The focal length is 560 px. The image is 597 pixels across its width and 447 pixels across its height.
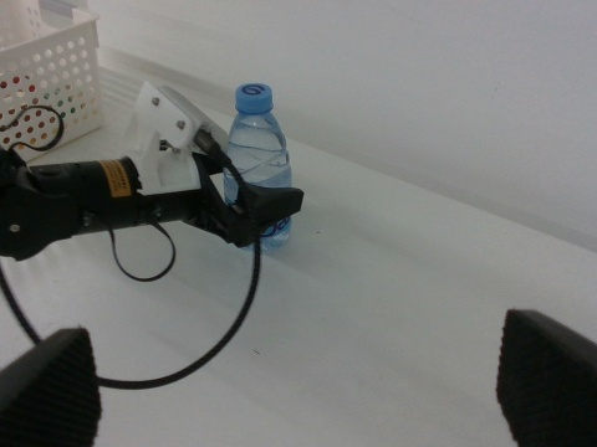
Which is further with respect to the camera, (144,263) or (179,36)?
(179,36)

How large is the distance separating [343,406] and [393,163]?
0.381 m

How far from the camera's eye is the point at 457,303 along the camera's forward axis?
1.723ft

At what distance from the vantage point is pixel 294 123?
791 millimetres

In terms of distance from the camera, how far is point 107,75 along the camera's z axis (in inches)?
35.07

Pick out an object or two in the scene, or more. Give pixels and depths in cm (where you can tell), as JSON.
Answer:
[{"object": "white perforated dustbin", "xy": [5, 50]}, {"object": "bottle", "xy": [259, 142], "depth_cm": 49.5}]

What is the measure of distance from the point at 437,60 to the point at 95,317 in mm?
447

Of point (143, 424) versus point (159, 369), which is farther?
point (159, 369)

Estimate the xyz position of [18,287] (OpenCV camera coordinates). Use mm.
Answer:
(-258, 59, 507)

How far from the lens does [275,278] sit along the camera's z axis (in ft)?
1.755

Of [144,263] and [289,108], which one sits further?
[289,108]

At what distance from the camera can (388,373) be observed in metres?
0.458

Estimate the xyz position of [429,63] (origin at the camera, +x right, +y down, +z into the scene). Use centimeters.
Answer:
(14.6, -17.8, 63.8)

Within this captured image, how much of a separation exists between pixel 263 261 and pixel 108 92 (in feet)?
1.470

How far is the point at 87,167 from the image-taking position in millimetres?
406

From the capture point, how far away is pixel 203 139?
17.18 inches

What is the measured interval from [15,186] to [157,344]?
17.8cm

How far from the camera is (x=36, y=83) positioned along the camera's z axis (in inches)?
25.32
